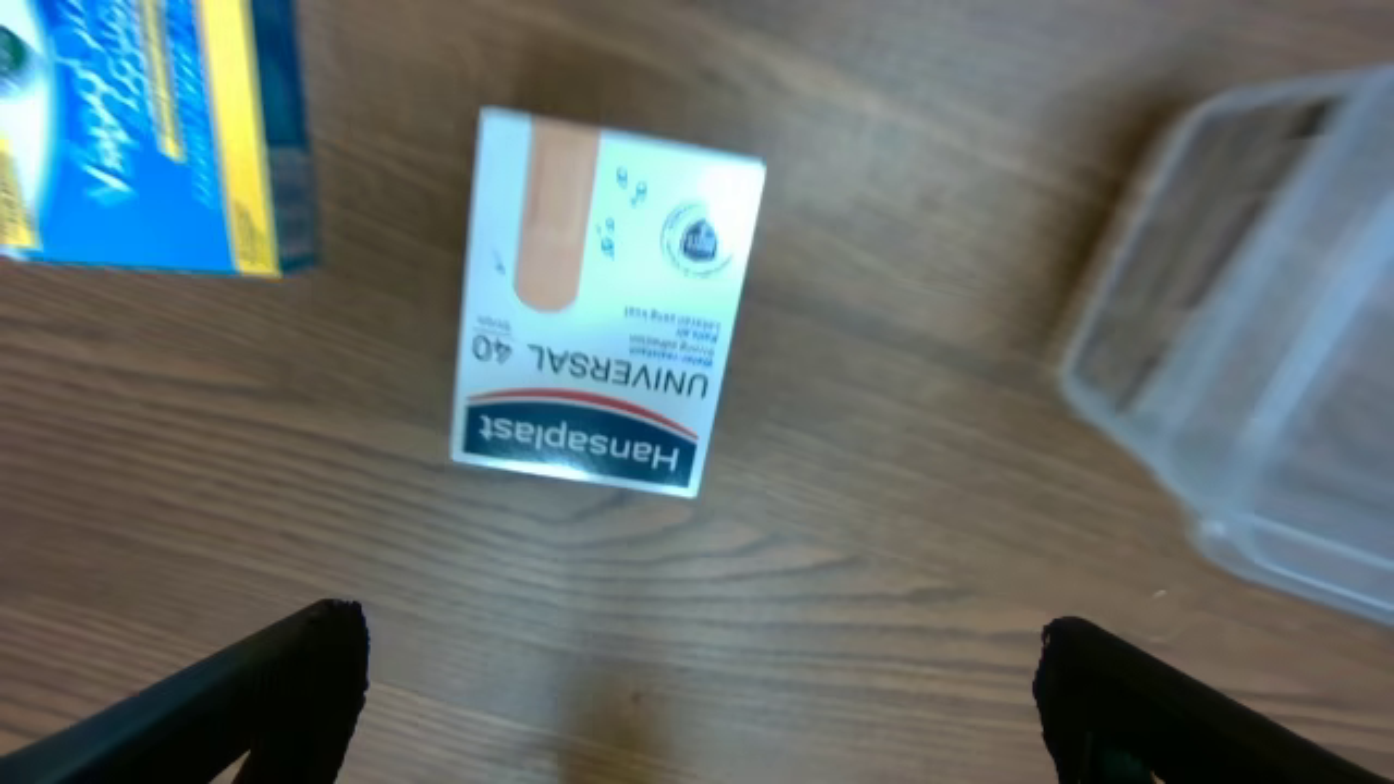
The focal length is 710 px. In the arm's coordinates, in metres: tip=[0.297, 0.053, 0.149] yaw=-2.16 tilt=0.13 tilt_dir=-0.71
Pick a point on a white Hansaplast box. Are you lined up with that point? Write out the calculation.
White Hansaplast box: pixel (613, 216)
Going straight down, the gripper lands at: (690, 370)
Offset right in the picture ~ -0.023 m
Offset up in the picture ~ 0.046 m
Picture right, in the arm's axes = (cos(yaw), sin(yaw)) = (cos(-2.16), sin(-2.16)) = (-0.556, -0.831)
Picture up, in the arm's axes = (-sin(yaw), cos(yaw)) = (0.831, -0.556)
Move = offset right * picture right + offset up * picture up = -0.023 * (-0.556, -0.831) + 0.046 * (0.831, -0.556) = (0.051, -0.006) m
New position = tip + move = (0.297, 0.053) + (0.051, -0.006) = (0.348, 0.047) m
Length of the move = sqrt(0.051**2 + (-0.006)**2) = 0.051 m
Lined up (within 0.02 m)? 0.051 >= 0.02, so no
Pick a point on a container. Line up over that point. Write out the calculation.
Container: pixel (1227, 369)
Going straight down, the gripper lands at: (690, 370)
Offset right in the picture ~ 0.126 m
Offset up in the picture ~ 0.017 m
Picture right, in the arm's axes = (cos(yaw), sin(yaw)) = (cos(-2.16), sin(-2.16)) = (-0.556, -0.831)
Picture up, in the arm's axes = (-sin(yaw), cos(yaw)) = (0.831, -0.556)
Move = offset right * picture right + offset up * picture up = 0.126 * (-0.556, -0.831) + 0.017 * (0.831, -0.556) = (-0.056, -0.114) m
New position = tip + move = (0.297, 0.053) + (-0.056, -0.114) = (0.241, -0.061) m
Length of the move = sqrt((-0.056)**2 + (-0.114)**2) = 0.127 m
Lined up to begin with (within 0.02 m)? 0.127 >= 0.02, so no
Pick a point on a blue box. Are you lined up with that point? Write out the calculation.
Blue box: pixel (157, 177)
Going straight down, the gripper lands at: (690, 370)
Offset right in the picture ~ -0.155 m
Offset up in the picture ~ 0.057 m
Picture right, in the arm's axes = (cos(yaw), sin(yaw)) = (cos(-2.16), sin(-2.16)) = (-0.556, -0.831)
Picture up, in the arm's axes = (-sin(yaw), cos(yaw)) = (0.831, -0.556)
Move = offset right * picture right + offset up * picture up = -0.155 * (-0.556, -0.831) + 0.057 * (0.831, -0.556) = (0.134, 0.097) m
New position = tip + move = (0.297, 0.053) + (0.134, 0.097) = (0.431, 0.150) m
Length of the move = sqrt(0.134**2 + 0.097**2) = 0.165 m
Lined up (within 0.02 m)? 0.165 >= 0.02, so no
